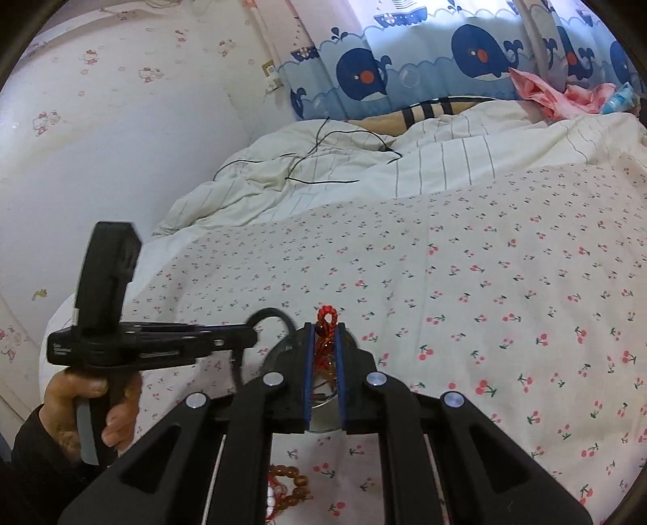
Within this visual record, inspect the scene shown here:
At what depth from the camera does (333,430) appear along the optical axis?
18.4 centimetres

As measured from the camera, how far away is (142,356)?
4.45 inches

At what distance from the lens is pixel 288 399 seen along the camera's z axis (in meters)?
0.073

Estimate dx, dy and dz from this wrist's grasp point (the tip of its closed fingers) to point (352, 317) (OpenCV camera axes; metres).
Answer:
(0.032, 0.019, 0.164)

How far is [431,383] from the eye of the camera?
0.178m

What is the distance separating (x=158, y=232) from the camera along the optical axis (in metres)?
0.706

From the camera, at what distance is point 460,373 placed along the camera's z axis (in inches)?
6.72

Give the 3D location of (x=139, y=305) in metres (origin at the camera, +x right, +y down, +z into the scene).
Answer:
(-0.388, 0.072, 0.413)

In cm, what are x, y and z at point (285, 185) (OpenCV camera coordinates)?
(-12.9, -28.3, 78.3)

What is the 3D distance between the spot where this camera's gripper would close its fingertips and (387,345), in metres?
0.128

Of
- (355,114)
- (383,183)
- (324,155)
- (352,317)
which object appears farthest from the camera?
(355,114)

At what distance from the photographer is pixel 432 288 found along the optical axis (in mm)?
263

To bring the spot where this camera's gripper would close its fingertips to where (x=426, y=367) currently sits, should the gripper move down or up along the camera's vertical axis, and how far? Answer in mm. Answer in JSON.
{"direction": "down", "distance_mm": 47}

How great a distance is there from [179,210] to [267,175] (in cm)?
31.7

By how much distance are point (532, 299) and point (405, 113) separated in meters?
0.818

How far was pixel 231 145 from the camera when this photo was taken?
997 mm

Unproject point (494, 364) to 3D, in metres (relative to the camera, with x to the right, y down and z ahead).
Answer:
(0.138, 0.077, 0.158)

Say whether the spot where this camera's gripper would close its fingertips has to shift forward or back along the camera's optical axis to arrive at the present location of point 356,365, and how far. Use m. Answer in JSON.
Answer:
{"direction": "back", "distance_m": 0.040}

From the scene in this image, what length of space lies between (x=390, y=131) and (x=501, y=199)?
1.985ft

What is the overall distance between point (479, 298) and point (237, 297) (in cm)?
36.4

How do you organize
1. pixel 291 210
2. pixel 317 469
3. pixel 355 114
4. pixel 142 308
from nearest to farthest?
pixel 317 469
pixel 142 308
pixel 291 210
pixel 355 114

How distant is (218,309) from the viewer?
0.401 m

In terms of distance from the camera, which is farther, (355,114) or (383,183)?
(355,114)

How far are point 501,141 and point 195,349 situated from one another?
639 millimetres

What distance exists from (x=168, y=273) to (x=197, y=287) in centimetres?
8.0

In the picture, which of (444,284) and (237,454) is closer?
(237,454)

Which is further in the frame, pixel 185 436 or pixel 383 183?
pixel 383 183
